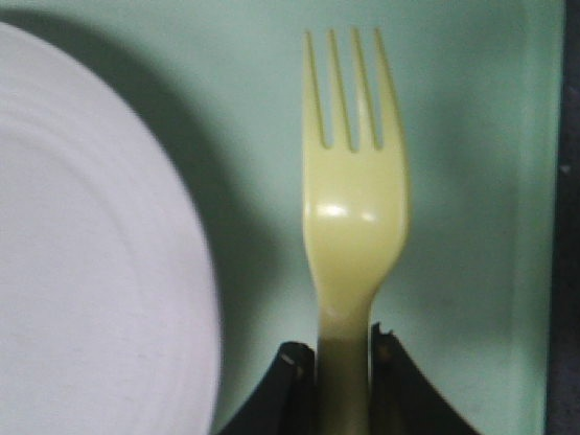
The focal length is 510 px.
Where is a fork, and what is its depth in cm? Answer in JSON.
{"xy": [356, 187], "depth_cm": 11.2}
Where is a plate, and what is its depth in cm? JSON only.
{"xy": [110, 319], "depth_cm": 19.7}
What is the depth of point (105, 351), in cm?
19.8
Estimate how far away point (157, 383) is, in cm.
19.6
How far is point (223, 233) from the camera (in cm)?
19.4
